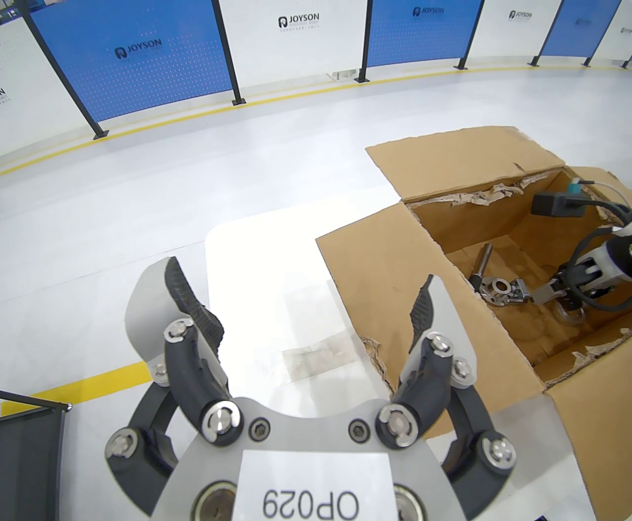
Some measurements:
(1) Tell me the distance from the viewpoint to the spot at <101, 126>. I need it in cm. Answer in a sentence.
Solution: The spot at <101, 126> lies at roughly 215.8 centimetres from the camera.
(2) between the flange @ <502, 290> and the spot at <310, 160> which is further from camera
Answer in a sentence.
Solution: Between the spot at <310, 160> and the flange @ <502, 290>, the one that lies farther from the camera is the spot at <310, 160>.
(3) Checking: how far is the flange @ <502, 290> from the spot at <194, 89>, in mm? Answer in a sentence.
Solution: The distance separating the flange @ <502, 290> and the spot at <194, 89> is roughly 2885 millimetres.
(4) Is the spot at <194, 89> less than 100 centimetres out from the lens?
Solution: no
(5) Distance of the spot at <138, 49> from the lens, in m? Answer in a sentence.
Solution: The camera is separated from the spot at <138, 49> by 1.822 metres.
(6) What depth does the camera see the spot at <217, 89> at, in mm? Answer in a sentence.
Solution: From where the picture was taken, the spot at <217, 89> is about 2263 millimetres away.
